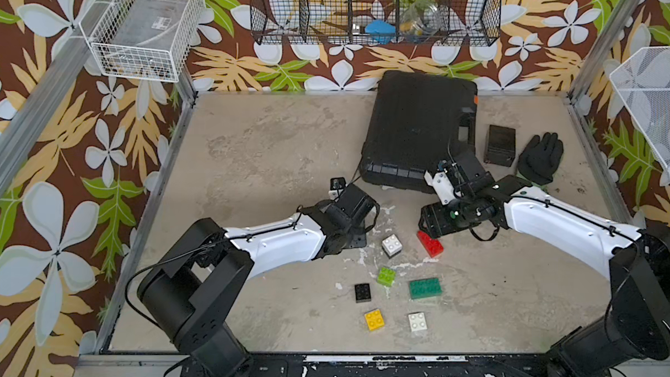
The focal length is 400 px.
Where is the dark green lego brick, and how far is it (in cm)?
(423, 287), 85.5 cm
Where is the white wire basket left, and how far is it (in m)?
(146, 26), 0.873 m
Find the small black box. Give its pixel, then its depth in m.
(500, 150), 1.046 m
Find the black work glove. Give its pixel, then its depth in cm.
(537, 162), 105.7 cm
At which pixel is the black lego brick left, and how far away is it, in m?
(362, 291), 0.844 m
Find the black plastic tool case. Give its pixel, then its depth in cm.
(419, 123), 106.6 cm
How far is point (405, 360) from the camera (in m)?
0.783
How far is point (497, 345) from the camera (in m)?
0.801
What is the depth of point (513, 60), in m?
1.173
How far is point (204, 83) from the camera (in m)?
1.237
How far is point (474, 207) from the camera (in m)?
0.667
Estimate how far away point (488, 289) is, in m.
0.868
